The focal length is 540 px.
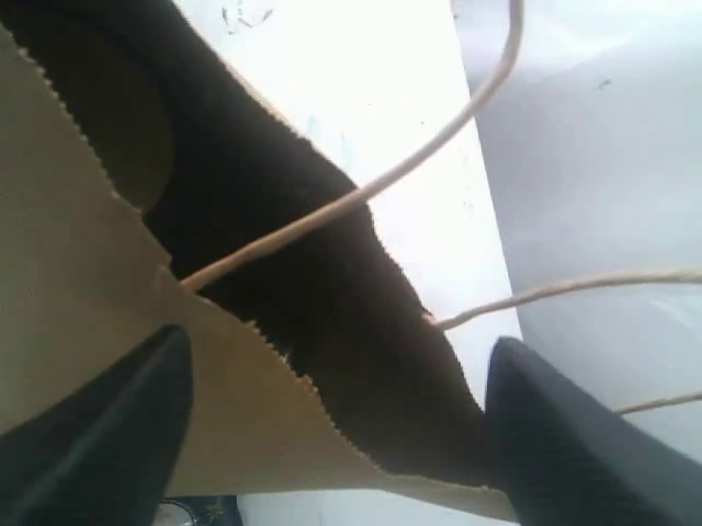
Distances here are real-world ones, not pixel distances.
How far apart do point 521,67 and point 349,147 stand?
0.840 feet

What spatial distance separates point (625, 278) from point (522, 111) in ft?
0.686

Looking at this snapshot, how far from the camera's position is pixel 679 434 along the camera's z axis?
579 millimetres

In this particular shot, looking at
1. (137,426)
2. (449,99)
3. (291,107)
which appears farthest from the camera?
(449,99)

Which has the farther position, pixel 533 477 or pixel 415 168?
pixel 415 168

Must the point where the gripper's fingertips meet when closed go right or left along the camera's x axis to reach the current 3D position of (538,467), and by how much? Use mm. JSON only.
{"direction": "right", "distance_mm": 35}

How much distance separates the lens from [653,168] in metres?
0.515

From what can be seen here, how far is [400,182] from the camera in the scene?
49.1cm

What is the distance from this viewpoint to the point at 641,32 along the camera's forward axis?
496 mm

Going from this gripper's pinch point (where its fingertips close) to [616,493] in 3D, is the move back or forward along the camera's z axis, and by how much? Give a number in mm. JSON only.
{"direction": "back", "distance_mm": 46}

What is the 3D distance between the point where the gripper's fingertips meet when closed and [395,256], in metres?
0.361

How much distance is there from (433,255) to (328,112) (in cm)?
16.2

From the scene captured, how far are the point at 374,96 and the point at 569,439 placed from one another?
43.2cm

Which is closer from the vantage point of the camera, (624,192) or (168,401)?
(168,401)

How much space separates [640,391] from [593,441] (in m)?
0.600

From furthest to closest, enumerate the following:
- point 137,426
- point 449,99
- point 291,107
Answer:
1. point 449,99
2. point 291,107
3. point 137,426

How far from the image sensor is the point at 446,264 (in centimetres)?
50.9

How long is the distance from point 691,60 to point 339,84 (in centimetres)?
30.2

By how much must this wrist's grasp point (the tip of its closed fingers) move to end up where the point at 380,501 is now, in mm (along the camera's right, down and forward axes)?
(25, 180, 318)

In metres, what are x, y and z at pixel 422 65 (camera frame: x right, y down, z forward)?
(0.071, -0.168, 0.527)

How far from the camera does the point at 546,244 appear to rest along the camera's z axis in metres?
0.594

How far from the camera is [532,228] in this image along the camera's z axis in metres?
0.587

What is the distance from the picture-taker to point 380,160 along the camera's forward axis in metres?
0.482

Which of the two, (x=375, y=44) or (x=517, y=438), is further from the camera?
(x=375, y=44)

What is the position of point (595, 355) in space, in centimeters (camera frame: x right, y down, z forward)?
(27.8, 13.3, 61.8)

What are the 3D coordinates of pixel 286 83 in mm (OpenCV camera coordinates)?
(-51, -126, 443)

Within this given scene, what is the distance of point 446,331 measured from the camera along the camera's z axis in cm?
49.5
